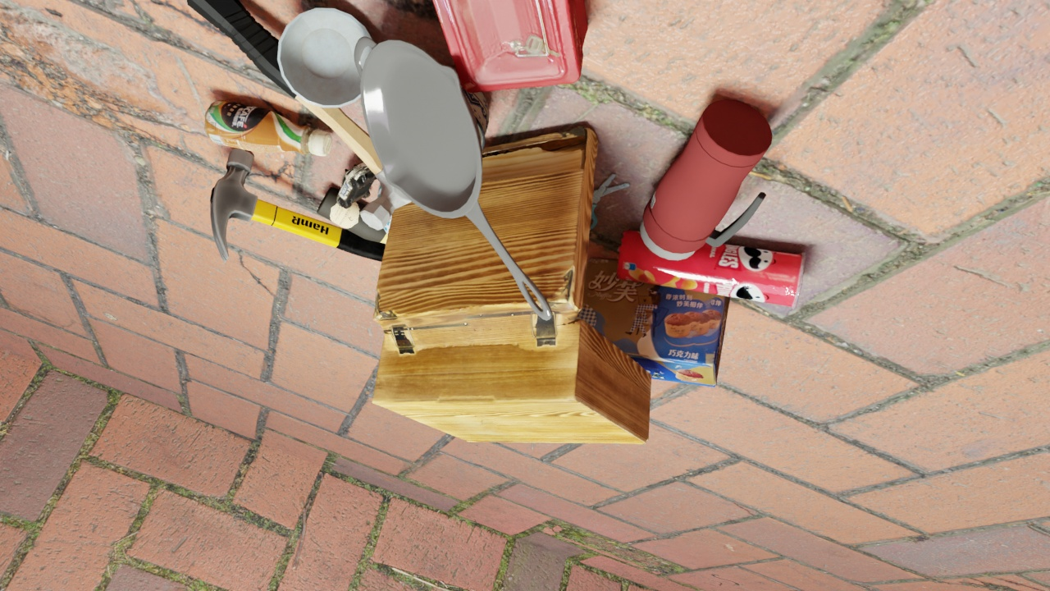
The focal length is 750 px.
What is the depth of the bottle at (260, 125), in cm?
100.7
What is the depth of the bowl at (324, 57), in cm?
84.0
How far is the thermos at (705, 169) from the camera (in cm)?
84.6
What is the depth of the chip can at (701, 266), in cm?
98.5
